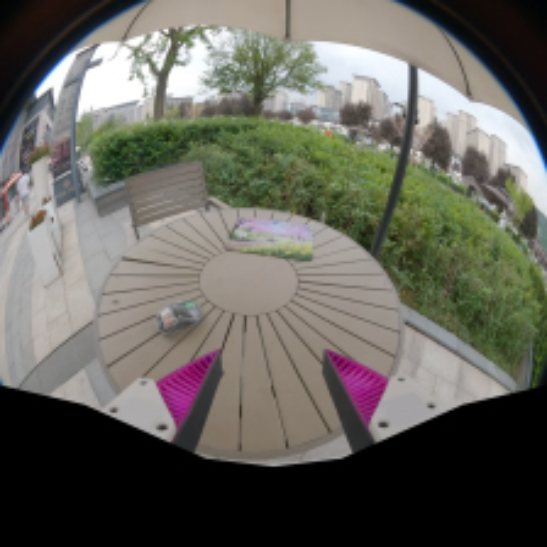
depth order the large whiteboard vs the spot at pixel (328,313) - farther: Large whiteboard not found
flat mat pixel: (274,235)
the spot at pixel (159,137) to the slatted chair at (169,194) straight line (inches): 106.3
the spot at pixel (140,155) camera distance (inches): 100.2
